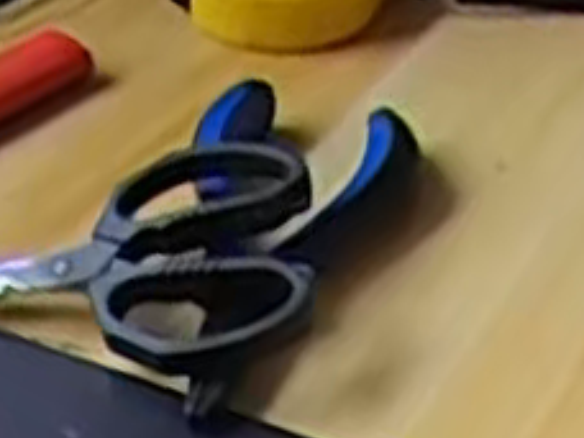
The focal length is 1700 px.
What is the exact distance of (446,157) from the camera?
45.2 centimetres

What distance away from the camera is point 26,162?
0.464 m

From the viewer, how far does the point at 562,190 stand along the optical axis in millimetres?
446

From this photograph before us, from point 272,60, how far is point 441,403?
0.158 metres

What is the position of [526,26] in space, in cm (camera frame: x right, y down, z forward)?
(6.8, -5.6, 51.6)

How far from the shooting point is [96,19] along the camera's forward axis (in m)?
0.523

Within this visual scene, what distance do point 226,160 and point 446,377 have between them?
81mm

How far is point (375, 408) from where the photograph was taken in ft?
1.207

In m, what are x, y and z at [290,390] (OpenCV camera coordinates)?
(0.000, 0.038, 0.376)

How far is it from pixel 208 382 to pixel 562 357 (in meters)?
0.081

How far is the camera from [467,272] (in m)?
0.409

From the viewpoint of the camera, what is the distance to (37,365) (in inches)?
15.19

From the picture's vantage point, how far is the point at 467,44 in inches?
19.72

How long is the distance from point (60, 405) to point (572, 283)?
125 millimetres

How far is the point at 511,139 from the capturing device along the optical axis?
1.523 ft

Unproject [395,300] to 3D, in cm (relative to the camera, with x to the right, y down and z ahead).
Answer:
(2.4, 1.9, 40.5)

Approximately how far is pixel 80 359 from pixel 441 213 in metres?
0.104
